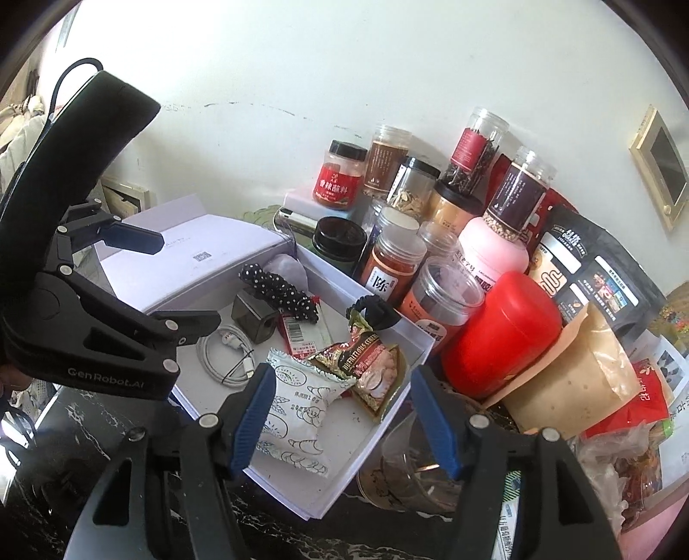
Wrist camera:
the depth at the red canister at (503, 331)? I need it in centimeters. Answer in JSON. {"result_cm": 24.6}
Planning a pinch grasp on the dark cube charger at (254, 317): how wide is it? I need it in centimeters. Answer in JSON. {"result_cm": 5.5}
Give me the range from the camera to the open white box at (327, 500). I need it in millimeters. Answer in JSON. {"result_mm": 145}
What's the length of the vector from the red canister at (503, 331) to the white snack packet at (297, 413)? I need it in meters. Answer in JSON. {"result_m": 0.223}
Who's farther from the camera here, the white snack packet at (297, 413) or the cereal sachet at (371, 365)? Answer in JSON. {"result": "cereal sachet"}
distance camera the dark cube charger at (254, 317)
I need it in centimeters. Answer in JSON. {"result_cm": 25.8}
